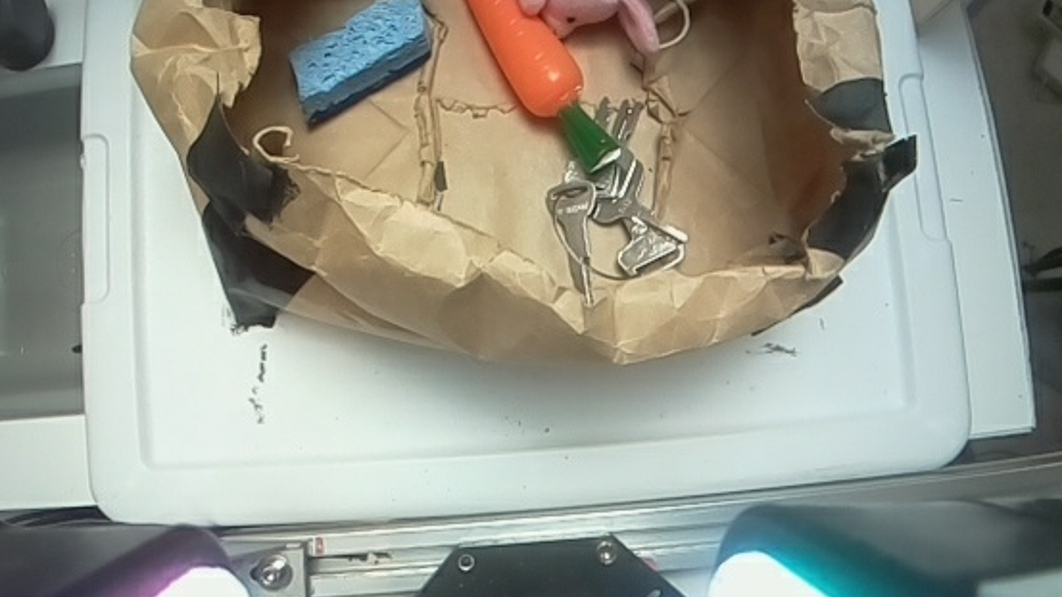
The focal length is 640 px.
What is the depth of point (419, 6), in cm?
29.2
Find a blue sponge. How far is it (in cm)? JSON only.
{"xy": [363, 50], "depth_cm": 28.7}
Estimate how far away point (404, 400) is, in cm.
29.1
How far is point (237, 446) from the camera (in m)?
0.291
